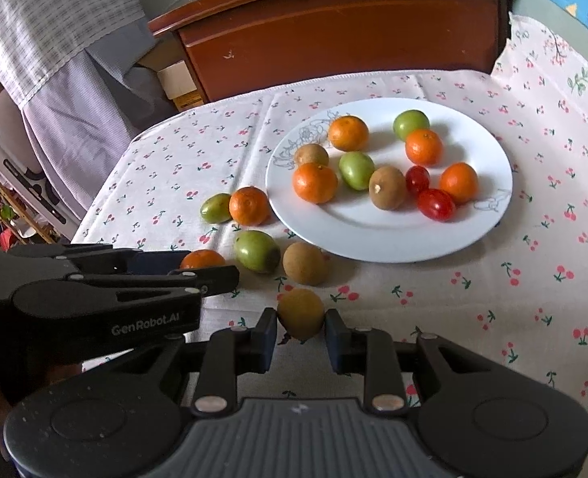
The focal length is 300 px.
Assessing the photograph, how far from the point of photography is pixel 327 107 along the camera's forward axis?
1.068ft

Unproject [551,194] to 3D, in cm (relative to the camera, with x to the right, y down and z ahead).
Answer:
(21.4, -3.9, 18.0)

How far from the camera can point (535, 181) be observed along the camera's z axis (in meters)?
0.193

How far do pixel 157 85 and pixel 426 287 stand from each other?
24.44 inches

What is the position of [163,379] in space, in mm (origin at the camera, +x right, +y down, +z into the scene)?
(-33, 35, 64)

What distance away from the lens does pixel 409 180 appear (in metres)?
0.202

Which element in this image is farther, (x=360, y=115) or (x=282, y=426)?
(x=360, y=115)

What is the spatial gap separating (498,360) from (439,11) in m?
0.378

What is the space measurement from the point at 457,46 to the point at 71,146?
0.740 metres

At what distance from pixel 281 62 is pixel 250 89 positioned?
6.4 cm

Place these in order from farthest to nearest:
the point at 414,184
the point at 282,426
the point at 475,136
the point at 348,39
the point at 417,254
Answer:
the point at 348,39, the point at 475,136, the point at 414,184, the point at 417,254, the point at 282,426

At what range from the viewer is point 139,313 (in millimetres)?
103

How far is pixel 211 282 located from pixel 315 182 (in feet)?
0.330

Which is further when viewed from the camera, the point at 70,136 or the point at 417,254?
the point at 70,136

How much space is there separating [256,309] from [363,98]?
272mm

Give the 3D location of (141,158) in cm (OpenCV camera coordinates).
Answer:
(-21.9, -11.6, 38.2)

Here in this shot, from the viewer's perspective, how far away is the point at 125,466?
0.034 meters

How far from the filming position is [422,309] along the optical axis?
16.2 cm

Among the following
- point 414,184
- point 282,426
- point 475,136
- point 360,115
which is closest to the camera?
point 282,426

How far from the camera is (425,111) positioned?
264 millimetres

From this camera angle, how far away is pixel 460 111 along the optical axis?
270mm

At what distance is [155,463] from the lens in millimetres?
37

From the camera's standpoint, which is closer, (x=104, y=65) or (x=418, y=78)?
(x=418, y=78)
